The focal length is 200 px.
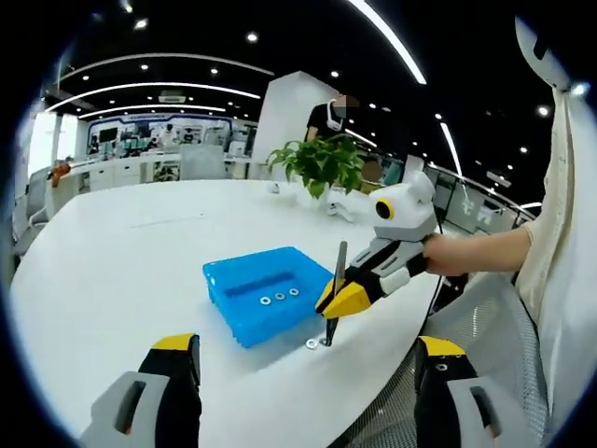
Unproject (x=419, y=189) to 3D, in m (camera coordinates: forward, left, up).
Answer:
(0.191, -0.124, 0.061)

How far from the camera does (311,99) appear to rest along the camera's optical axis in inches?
104.71

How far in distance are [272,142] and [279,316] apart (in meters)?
3.217

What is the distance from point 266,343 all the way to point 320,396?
0.092 metres

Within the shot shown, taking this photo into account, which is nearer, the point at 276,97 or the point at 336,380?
the point at 336,380

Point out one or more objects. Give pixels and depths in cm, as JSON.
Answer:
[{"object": "tweezers", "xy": [340, 266], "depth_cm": 20.2}]

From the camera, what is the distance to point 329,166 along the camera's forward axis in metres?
0.680

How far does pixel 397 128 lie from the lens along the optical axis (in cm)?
403.1

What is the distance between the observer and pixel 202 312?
0.229 meters

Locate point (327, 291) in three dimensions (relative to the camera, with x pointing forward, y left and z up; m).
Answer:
(0.214, -0.020, -0.054)

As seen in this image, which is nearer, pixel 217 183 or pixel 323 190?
pixel 323 190

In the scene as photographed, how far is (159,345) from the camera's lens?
67 millimetres

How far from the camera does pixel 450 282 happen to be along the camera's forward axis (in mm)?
847

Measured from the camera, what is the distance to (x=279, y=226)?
1.869 ft

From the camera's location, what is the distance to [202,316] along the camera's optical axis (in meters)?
0.221

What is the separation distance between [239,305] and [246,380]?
11.4 centimetres

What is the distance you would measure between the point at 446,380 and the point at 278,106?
3615 millimetres

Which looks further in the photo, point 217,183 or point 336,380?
point 217,183
